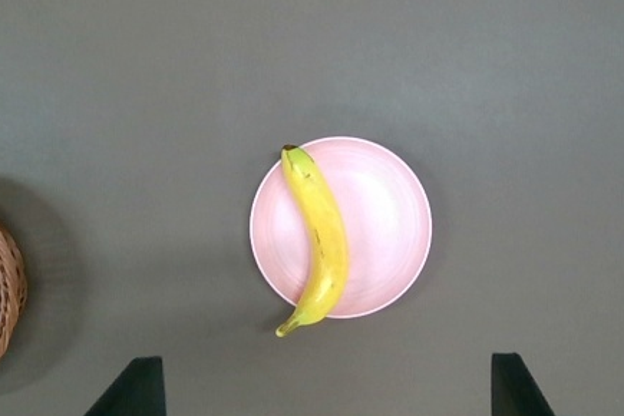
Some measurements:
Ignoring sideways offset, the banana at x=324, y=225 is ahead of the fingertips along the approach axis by 42.3 cm.
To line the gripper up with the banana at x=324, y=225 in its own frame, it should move 2.8 cm left and 5.6 cm down.
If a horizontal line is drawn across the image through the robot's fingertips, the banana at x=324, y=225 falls above it.
